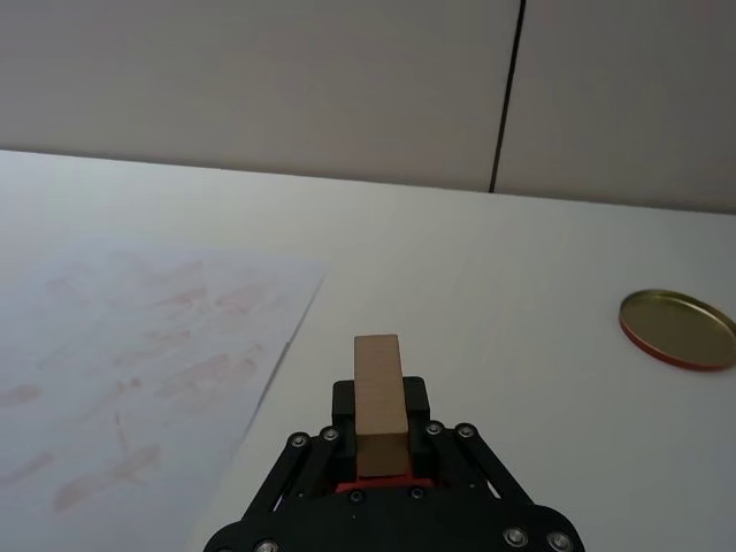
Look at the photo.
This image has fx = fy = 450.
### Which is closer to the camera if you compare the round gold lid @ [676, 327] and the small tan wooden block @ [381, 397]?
the small tan wooden block

